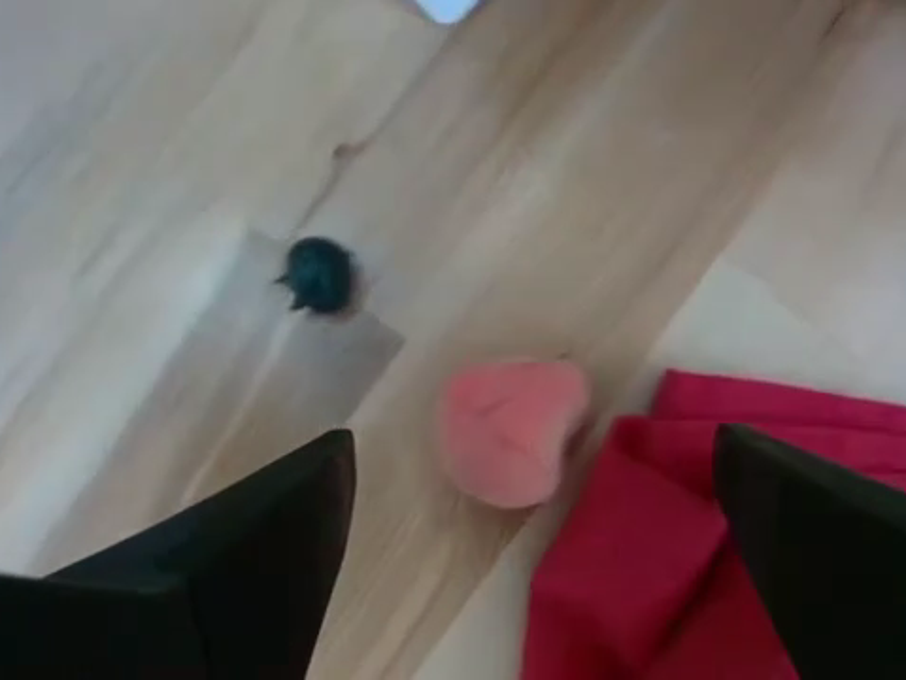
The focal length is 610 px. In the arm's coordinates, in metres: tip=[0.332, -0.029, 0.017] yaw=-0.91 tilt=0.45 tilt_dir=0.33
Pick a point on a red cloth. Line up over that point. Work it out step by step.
Red cloth: at (644, 601)
Spot straight below the gripper: (528, 451)
Error right in the picture ≈ 0.024 m
Error up in the picture ≈ -0.030 m
Picture right, in the arm's axes = (cos(yaw), sin(yaw)) = (cos(-0.91), sin(-0.91)) = (0.614, -0.790)
Picture up, in the arm's axes = (-sin(yaw), cos(yaw)) = (0.790, 0.614)
Move = error right × picture right + error up × picture up = 0.024 × (0.614, -0.790) + (-0.030) × (0.790, 0.614) = (-0.009, -0.037) m
Target = tip + move = (0.332, -0.029) + (-0.009, -0.037) = (0.323, -0.066) m
Length of the move = √((-0.009)² + (-0.037)²) = 0.038 m
Lined up before moving (within 0.02 m)? 0.038 ≥ 0.02, so no
